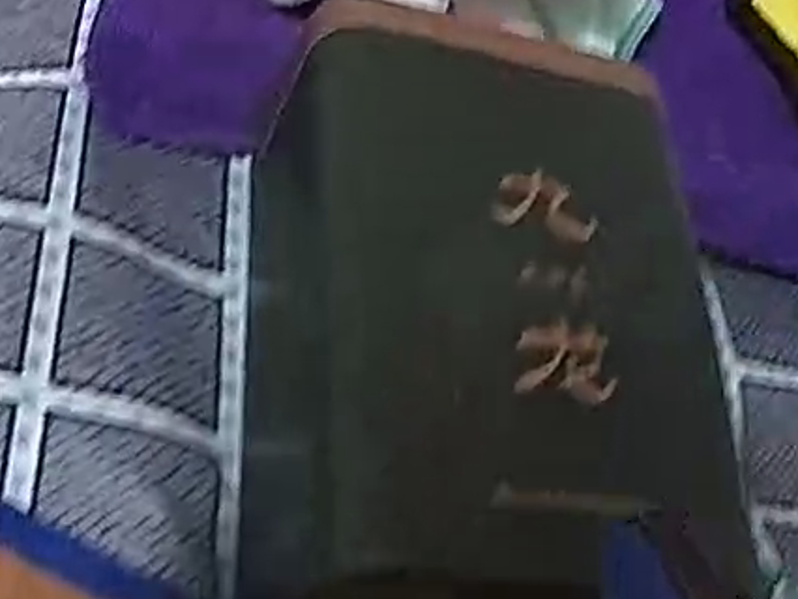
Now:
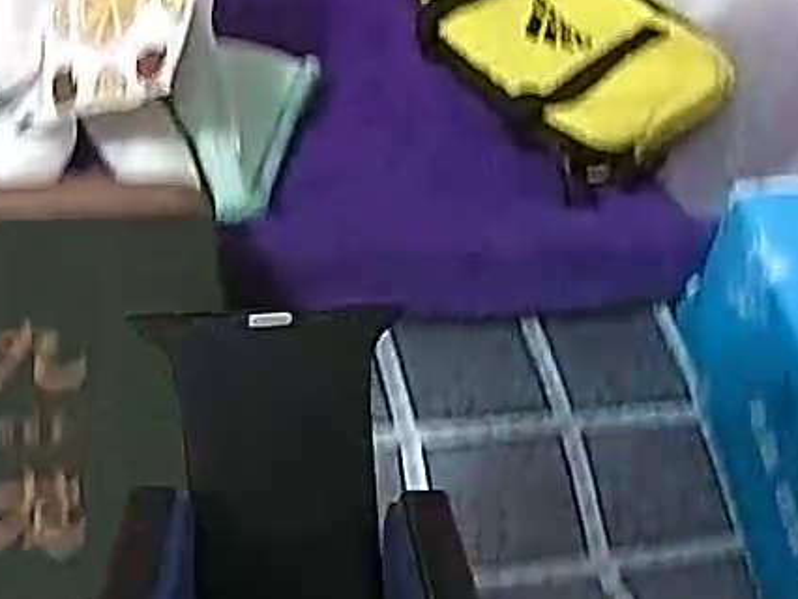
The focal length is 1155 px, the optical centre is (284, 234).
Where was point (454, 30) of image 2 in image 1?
[766, 6]
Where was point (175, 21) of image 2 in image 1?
out of view
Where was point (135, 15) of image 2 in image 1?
out of view
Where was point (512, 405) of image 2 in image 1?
out of view
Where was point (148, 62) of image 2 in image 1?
out of view
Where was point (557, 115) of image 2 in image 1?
out of view
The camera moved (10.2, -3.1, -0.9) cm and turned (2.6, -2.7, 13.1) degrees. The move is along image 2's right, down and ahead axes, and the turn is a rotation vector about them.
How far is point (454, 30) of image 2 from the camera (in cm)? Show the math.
In image 1: (766, 6)
Lens distortion: too large to triangulate
Depth ≈ 35.6 cm
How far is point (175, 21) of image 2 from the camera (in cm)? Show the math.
In image 1: out of view, so can't triangulate
Depth ≈ 27.6 cm
